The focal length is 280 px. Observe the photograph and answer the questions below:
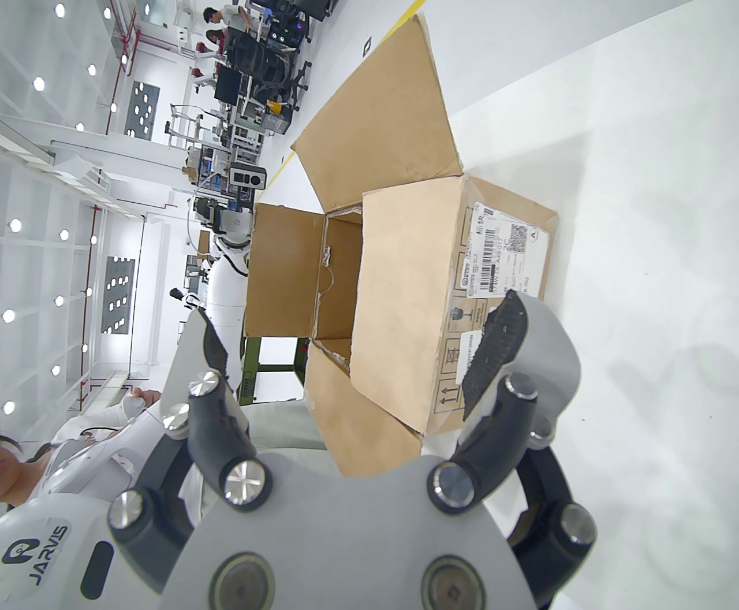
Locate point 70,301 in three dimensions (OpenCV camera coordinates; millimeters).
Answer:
(-5890, 169, 5346)

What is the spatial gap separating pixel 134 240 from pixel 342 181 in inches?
290.70

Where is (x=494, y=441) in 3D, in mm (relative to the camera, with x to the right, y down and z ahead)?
(33, 35, 63)

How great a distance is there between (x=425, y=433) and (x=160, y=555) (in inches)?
9.06

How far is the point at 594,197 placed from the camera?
0.266 metres

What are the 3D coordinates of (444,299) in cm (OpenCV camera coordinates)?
(7.4, 0.5, 23.3)

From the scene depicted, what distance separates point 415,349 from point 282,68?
15.830 feet

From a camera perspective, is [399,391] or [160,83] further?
[160,83]

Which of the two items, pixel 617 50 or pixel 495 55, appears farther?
pixel 495 55

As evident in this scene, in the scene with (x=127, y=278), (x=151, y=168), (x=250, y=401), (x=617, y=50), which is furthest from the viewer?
(x=127, y=278)

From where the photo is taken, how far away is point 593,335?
26.1cm

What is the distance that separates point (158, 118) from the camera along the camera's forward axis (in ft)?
17.623

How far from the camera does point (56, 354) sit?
5.034 metres

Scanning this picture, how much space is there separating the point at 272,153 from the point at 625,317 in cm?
531.8

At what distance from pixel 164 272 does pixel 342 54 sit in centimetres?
552.4

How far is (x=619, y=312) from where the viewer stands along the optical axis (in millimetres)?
243

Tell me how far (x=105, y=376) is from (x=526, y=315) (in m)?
8.078

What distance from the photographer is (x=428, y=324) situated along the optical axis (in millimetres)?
247

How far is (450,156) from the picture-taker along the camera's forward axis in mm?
222

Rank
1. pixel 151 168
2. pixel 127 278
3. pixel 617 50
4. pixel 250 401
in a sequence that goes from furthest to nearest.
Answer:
pixel 127 278
pixel 151 168
pixel 250 401
pixel 617 50

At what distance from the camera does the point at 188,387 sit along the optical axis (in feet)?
0.279

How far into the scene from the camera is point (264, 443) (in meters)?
0.818
